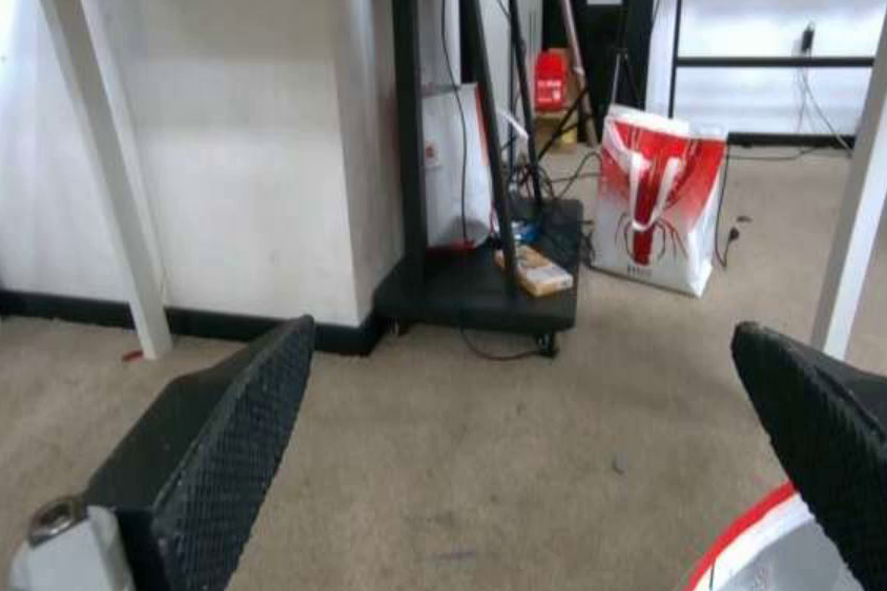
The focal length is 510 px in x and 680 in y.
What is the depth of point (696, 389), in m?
0.91
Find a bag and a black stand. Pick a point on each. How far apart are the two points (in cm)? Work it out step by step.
Bag: pixel (656, 210), depth ≈ 118.0 cm
Black stand: pixel (456, 289), depth ≈ 106.5 cm
Difference in the image plane ≈ 48.0 cm
Depth difference = 118.0 − 106.5 = 11.5 cm
Straight-line distance = √(difference in the image plane² + depth difference²) = √(48.0² + 11.5²) = 49.4 cm
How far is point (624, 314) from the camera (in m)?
1.15
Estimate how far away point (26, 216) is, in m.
1.10
